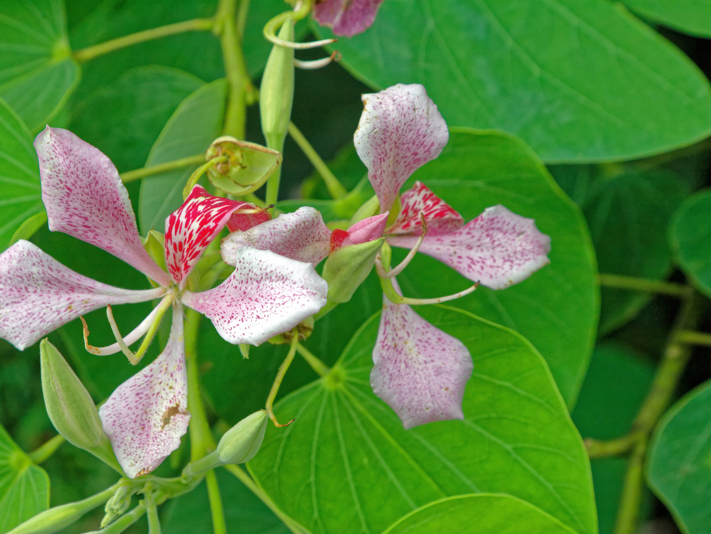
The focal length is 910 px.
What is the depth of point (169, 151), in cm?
24.7
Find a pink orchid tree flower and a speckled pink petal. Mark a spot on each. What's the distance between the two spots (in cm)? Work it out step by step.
Pink orchid tree flower: pixel (69, 295), depth ≈ 18.9 cm
Speckled pink petal: pixel (30, 295), depth ≈ 18.4 cm
Offset across the image ≈ 0.7 cm
Depth offset = 18.9 - 18.4 = 0.5 cm
Total distance = √(offset across the image² + depth offset²) = √(0.7² + 0.5²) = 0.9 cm
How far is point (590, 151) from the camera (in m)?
0.251
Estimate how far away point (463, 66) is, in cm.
26.3
